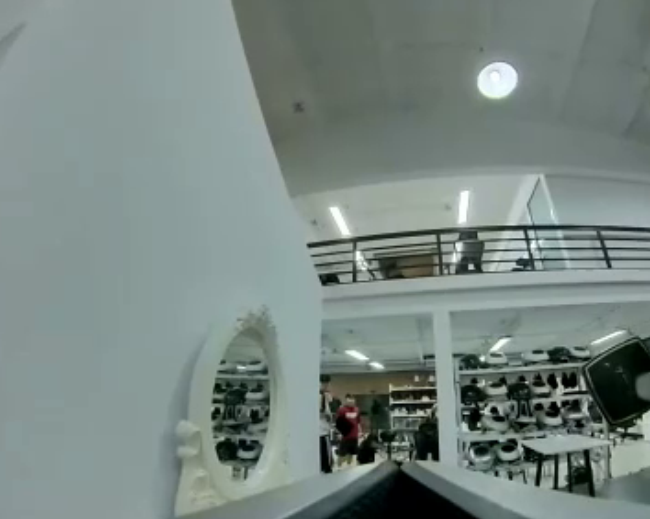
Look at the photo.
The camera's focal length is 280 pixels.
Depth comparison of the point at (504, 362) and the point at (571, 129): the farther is the point at (571, 129).
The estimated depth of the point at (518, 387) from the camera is 2.69 m.
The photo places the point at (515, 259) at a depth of 3.50 m.
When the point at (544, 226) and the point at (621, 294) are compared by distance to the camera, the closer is the point at (621, 294).
